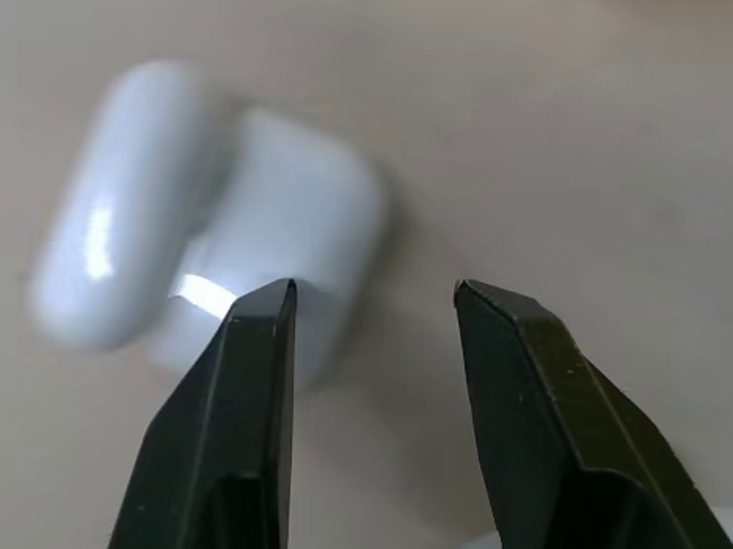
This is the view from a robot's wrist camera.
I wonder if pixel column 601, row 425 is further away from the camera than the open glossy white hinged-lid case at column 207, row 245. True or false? false
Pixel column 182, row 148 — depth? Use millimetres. 98 mm
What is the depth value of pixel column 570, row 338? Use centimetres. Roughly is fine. 8 cm
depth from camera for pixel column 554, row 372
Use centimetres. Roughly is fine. 7 cm
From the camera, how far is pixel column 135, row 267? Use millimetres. 95 mm
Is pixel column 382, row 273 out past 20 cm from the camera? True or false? false
